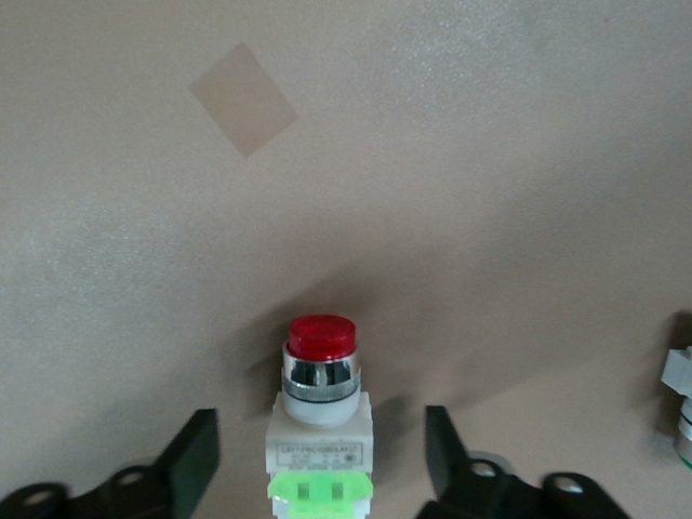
For the red button near column 318, row 337, is its width over 1 cm? Write 1 for yes and 0 for no.
1
Guess how far the red button near column 318, row 337 is from the lens. (in centimetres) No need to be exact. Number only.
14
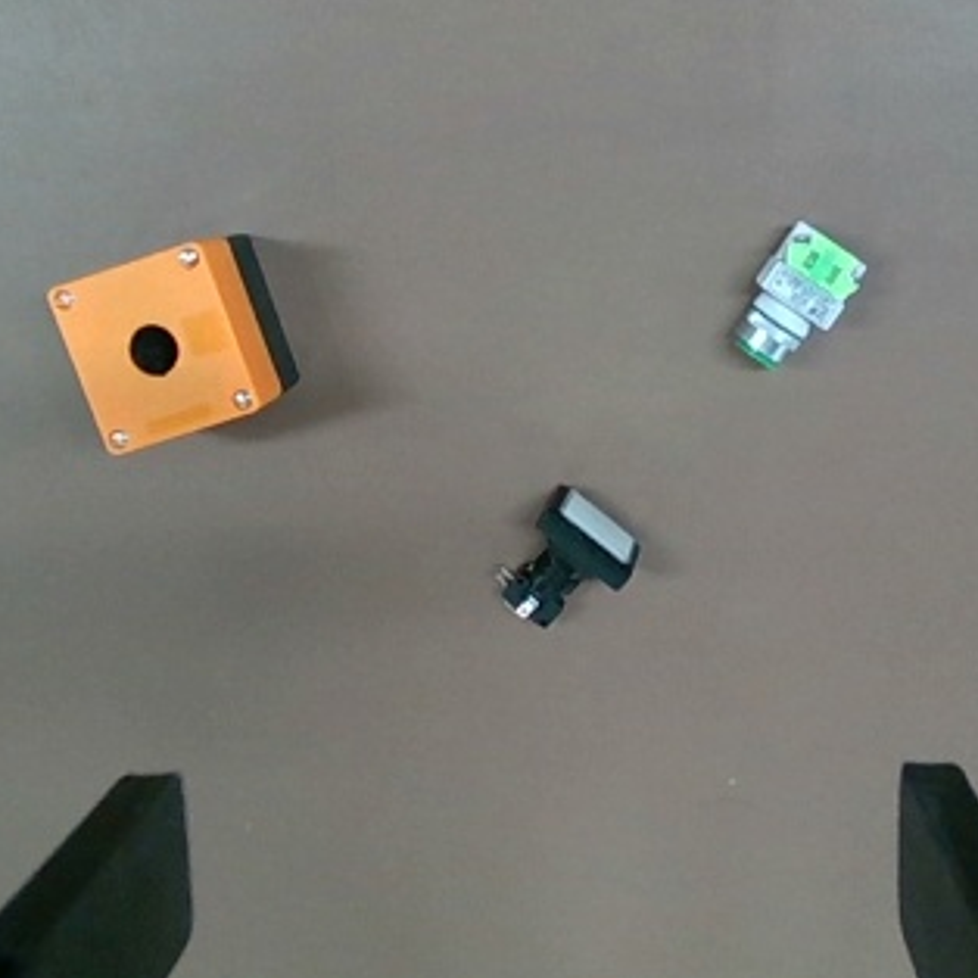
For the orange box near column 175, row 344, is its width over 13 cm? Write 1 for yes and 0 for no.
0
Guess how far the orange box near column 175, row 344 is from the lens. (in centimetres) No need to be exact. Number only.
52
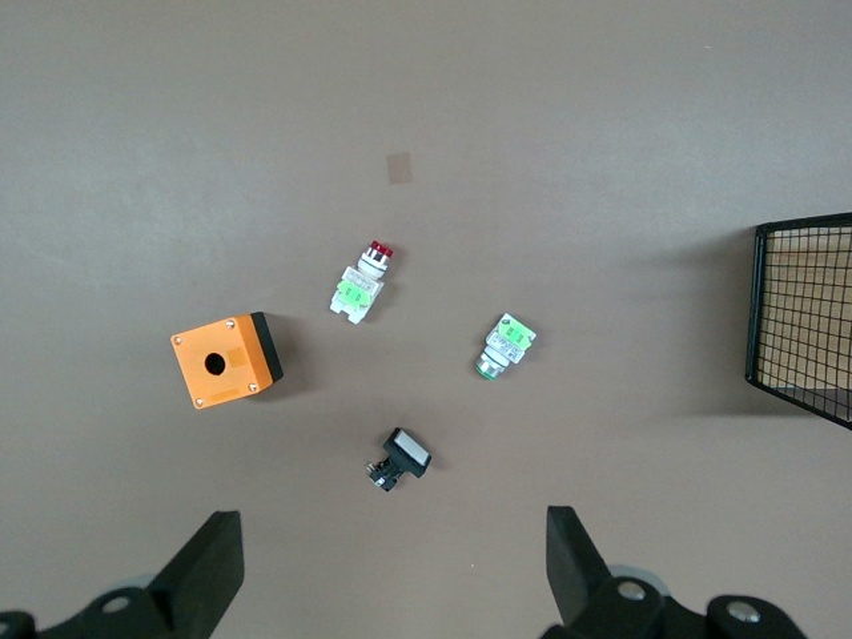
Guess how far the orange box near column 229, row 362 is from the lens. (in centimetres) No need to be exact. Number only.
50
